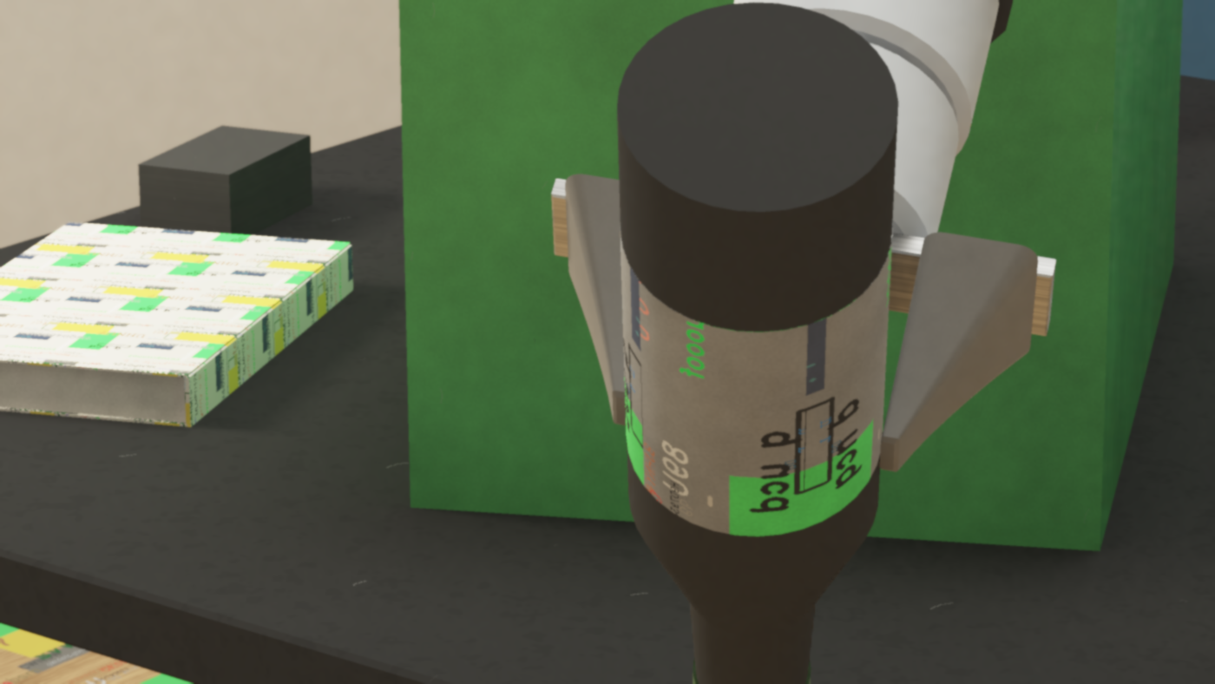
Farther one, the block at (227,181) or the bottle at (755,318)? the block
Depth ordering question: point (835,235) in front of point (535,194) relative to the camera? yes
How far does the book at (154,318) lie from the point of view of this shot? 170 centimeters
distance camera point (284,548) 150 centimeters
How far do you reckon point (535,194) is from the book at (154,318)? 27 centimeters
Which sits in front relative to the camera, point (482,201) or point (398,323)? point (482,201)
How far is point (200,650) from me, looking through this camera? 144 centimeters
